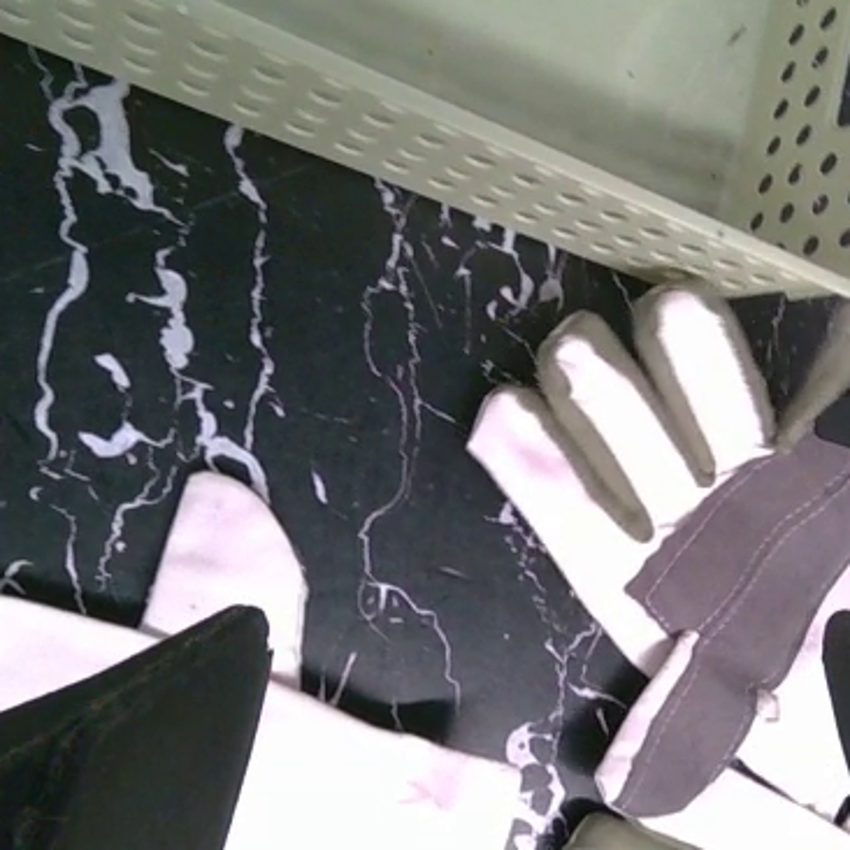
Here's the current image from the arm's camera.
<question>How far would the fingers have to move in a straight line to touch the grey-palmed glove at column 753, row 577 in centimeters? Just the number.</question>
<answer>23.0</answer>
